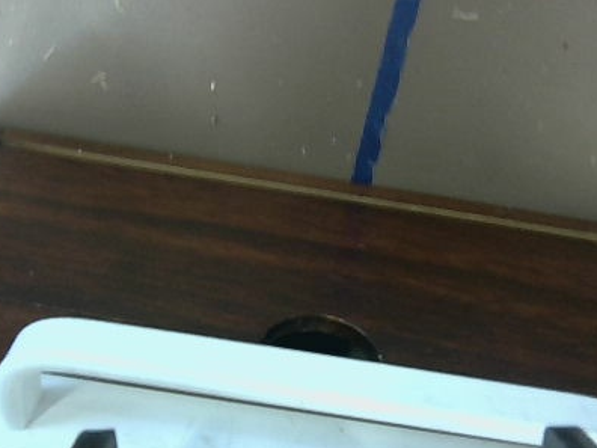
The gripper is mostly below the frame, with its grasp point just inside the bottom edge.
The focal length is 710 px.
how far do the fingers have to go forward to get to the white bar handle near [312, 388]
0.015 metres

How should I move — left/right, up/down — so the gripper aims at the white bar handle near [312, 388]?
0.003 metres left, 0.005 metres up

